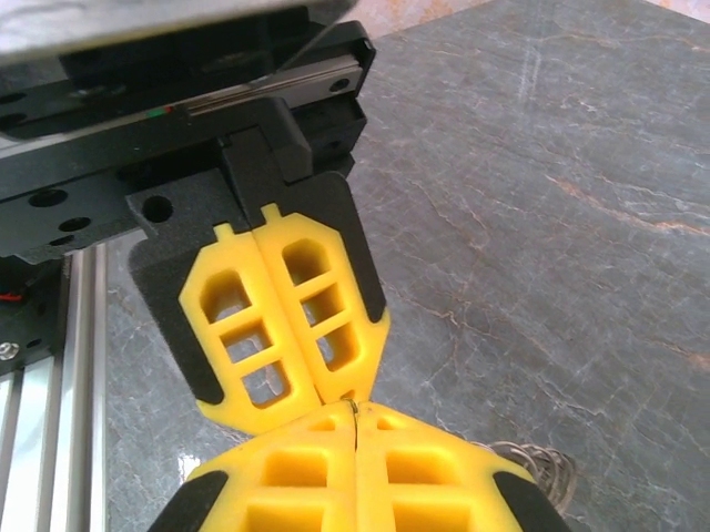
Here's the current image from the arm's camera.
### Relative to the spot at pixel [303, 65], how far back does the spot at pixel [385, 95] sit? Measure in centimeters.
38.9

### Relative to the spot at pixel [661, 409], how far back does the spot at pixel [616, 57] sit? Measure in centimeters.
24.1

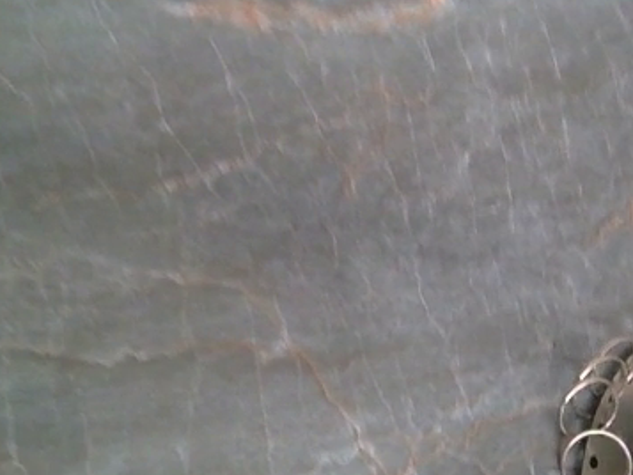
### Relative to the spot at pixel [100, 426], how far back does the spot at pixel [357, 137] sit? Measure in centimeters.
4.8

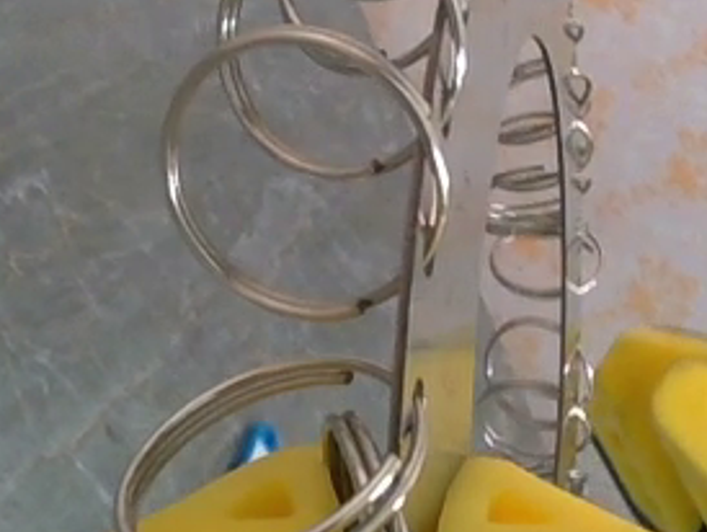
### Relative to the spot at pixel [339, 339], how far back does the spot at pixel [672, 122] sit? Measure in centimeters.
13.1

